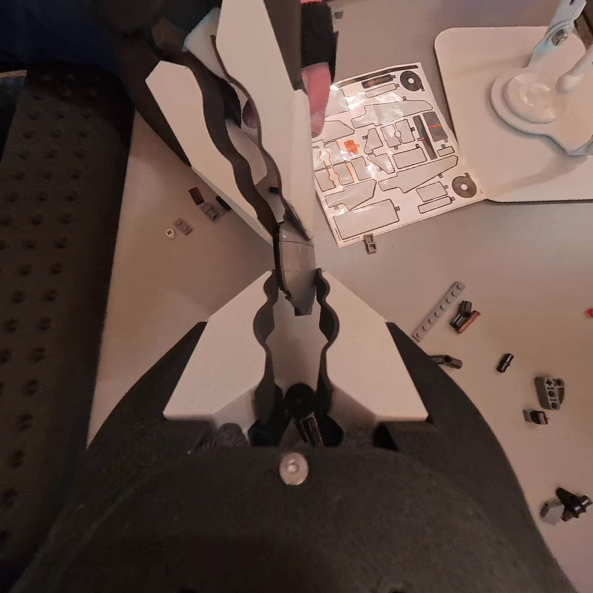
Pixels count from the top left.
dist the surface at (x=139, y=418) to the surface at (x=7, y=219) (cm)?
approximately 25.4 centimetres
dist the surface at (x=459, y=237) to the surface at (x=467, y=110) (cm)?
approximately 14.5 centimetres
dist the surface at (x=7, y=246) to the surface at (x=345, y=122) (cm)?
approximately 31.1 centimetres
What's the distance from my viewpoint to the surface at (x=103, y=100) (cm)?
approximately 23.6 centimetres
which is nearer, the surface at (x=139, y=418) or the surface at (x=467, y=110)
the surface at (x=139, y=418)
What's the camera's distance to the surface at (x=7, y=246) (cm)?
approximately 19.4 centimetres
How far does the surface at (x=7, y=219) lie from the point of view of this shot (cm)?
approximately 19.9 centimetres
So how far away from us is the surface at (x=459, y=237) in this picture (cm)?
approximately 22.4 centimetres
